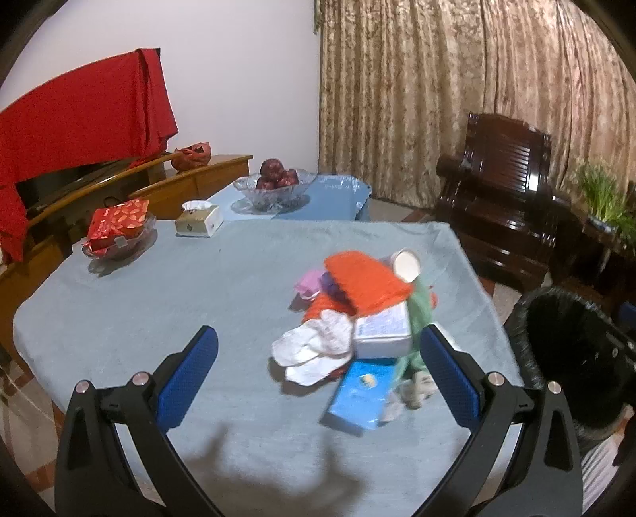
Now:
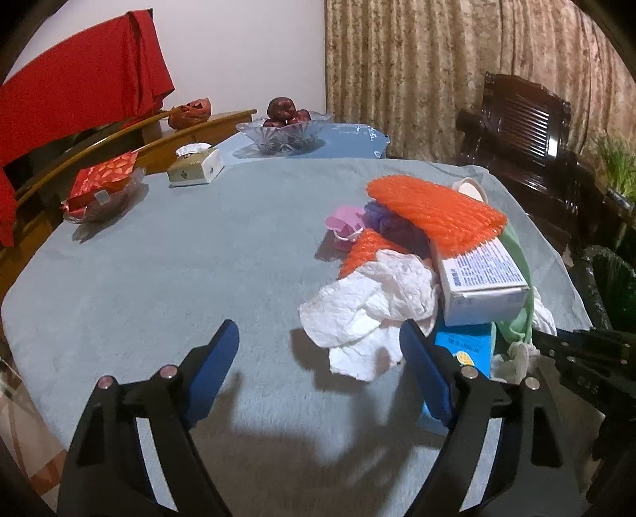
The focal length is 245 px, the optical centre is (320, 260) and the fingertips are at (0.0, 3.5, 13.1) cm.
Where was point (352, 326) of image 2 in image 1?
[299, 355]
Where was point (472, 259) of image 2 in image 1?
[376, 318]
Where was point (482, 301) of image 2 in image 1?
[376, 345]
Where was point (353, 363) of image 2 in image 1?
[300, 376]
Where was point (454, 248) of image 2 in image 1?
[364, 311]
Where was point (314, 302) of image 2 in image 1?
[280, 341]
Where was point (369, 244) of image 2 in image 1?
[319, 304]
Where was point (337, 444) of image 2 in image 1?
[291, 425]
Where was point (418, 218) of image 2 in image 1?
[346, 291]
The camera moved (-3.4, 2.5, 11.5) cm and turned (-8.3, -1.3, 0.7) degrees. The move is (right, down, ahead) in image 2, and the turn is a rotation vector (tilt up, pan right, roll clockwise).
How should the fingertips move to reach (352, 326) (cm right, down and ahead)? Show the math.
In image 1: (299, 355)
Lens distortion: small
Without the rotation = (299, 355) rotated by (8.3, 1.3, -0.7) degrees = (306, 316)
Disparity in x = 306 - 352 = -46 px
Pixels from centre = 306 - 320 = -14 px
Depth = (focal length * move right - pixels from centre * move ahead) / disparity = (245 * (-3.4) - (-14) * 11.5) / (-46) = (-833 - (-161)) / (-46) = -672 / (-46) = 14.6 cm
Right of the camera = (x - centre x) * depth / focal length = (352 - 320) * 14.6 / 245 = 1.9 cm
Down from the camera = (y - centre y) * depth / focal length = (326 - 260) * 14.6 / 245 = 3.9 cm
Offset = (right, down, depth) - fingertips = (1.9, 3.9, 14.6) - (0.0, 3.5, 13.1) = (1.9, 0.4, 1.5) cm
If I closed now, would that point be between the fingertips? maybe
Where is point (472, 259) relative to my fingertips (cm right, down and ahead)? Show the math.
In image 1: (376, 318)
Lens distortion: too large to triangulate
Depth by eye ~ 13.8 cm
Right of the camera ~ 9.9 cm
Down from the camera ~ -0.1 cm
Offset = (right, down, depth) - fingertips = (9.9, -0.1, 13.8) - (0.0, 3.5, 13.1) = (9.9, -3.6, 0.7) cm
If I closed now, would that point be between the fingertips? no
